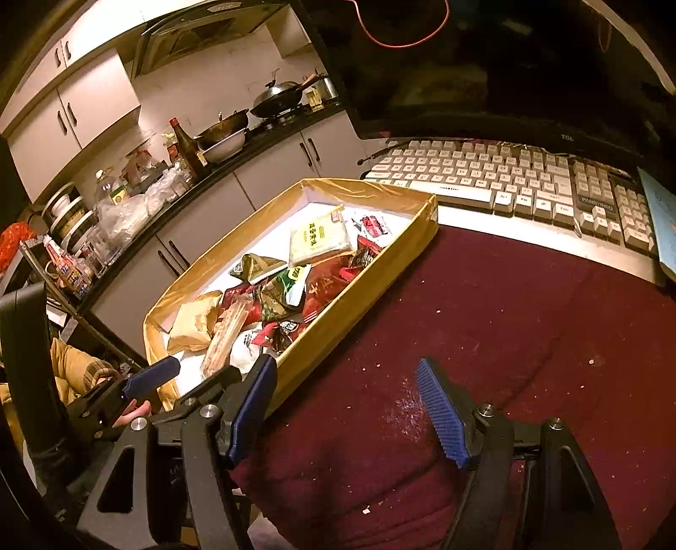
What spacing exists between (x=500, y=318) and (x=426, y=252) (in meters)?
0.103

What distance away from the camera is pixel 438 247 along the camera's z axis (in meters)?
0.248

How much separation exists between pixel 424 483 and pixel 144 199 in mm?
1076

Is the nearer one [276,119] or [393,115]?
[393,115]

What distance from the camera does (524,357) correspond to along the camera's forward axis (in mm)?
147

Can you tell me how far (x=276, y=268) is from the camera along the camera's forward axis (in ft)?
0.944

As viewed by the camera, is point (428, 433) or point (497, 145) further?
point (497, 145)

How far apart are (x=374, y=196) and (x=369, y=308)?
16.2 centimetres

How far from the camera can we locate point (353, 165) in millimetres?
1326

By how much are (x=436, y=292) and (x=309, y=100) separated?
176.1 centimetres

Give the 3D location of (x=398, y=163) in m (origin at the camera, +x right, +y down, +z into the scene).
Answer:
(0.077, -0.182, 0.335)

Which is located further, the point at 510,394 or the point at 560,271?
the point at 560,271

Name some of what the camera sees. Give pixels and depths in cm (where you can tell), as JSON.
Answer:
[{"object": "dark monitor", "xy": [507, 63]}, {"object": "keyboard", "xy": [498, 178], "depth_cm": 25.4}, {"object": "dark red cloth", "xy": [507, 339], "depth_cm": 16.2}]

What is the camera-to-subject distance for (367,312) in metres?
0.221

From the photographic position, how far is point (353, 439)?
0.152 meters

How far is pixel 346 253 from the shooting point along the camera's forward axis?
0.263 meters

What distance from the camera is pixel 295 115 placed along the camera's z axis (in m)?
1.189

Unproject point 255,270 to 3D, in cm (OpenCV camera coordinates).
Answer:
(-9.7, -2.2, 27.4)
